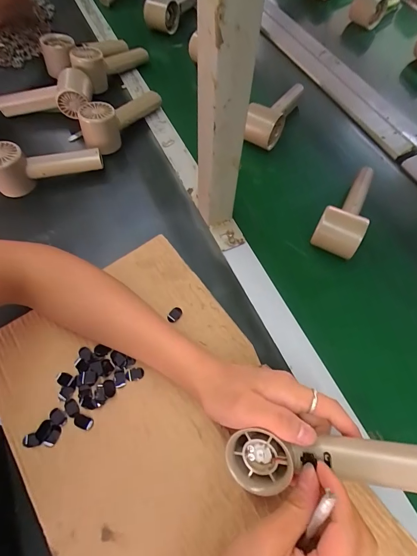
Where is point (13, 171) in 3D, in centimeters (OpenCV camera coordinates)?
(-27.6, -15.0, 45.3)

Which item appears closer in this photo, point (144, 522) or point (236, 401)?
point (236, 401)

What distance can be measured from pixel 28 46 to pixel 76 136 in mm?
289

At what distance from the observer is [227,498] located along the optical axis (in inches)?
12.23

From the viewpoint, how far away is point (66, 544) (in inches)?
11.62

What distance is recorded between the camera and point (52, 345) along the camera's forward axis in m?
0.378

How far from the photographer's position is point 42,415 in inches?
13.44

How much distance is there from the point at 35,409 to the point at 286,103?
1.914 ft

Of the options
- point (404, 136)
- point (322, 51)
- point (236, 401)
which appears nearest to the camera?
point (236, 401)

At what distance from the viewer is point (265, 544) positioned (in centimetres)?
22.2

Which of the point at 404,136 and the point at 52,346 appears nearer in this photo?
the point at 52,346

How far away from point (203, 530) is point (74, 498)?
0.129 m

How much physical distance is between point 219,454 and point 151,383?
0.103m

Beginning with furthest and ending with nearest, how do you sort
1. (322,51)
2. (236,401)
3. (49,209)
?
(322,51) > (49,209) > (236,401)

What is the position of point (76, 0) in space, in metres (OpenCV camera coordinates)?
(-0.331, -0.697, 0.804)

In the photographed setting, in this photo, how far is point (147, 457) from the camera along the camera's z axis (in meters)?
0.331

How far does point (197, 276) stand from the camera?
0.423m

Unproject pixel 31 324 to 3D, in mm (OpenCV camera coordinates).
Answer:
(-217, 57, 393)

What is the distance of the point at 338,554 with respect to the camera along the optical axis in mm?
205

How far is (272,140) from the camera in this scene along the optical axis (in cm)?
53.2

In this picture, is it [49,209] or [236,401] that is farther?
[49,209]

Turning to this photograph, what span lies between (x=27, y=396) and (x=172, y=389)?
0.520ft

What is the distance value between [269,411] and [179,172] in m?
0.388
